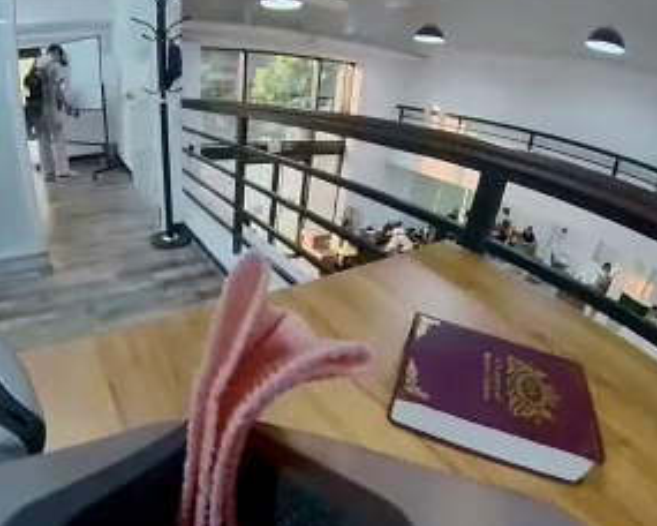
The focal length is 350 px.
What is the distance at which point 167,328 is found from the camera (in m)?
0.41

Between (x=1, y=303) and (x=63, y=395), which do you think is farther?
(x=1, y=303)

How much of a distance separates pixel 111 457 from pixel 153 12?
8.024 feet

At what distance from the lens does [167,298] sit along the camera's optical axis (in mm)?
1721

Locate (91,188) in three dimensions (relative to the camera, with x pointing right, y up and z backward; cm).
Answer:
(-243.6, 80.5, -303.0)

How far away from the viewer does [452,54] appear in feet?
18.27

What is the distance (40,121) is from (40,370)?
4.11 metres

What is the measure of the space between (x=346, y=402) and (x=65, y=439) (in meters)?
0.29

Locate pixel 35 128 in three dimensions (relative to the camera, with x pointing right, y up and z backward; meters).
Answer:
(-3.134, 1.543, -2.803)

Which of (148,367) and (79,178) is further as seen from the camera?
(79,178)

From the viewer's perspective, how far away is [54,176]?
10.332 ft

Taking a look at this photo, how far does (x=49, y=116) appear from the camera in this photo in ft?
9.33

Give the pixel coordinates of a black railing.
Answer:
(588, 190)

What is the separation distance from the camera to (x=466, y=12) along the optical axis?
4982 millimetres

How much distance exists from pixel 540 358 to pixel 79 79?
4.65 meters

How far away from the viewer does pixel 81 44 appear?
292.2 centimetres

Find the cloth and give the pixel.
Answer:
(236, 388)

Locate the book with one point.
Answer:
[499, 400]

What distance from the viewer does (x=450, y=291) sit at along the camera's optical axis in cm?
61.5

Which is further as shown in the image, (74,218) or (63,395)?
(74,218)
